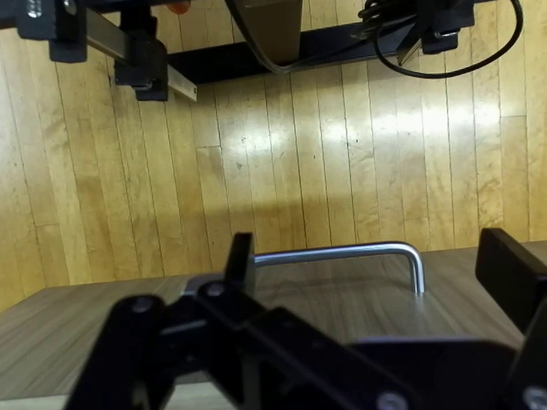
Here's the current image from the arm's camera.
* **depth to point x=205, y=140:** 96.0cm
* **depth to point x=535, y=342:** 8.1cm
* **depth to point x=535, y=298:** 12.1cm
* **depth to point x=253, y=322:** 9.4cm
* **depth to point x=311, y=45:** 85.2cm
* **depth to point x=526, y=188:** 94.4cm
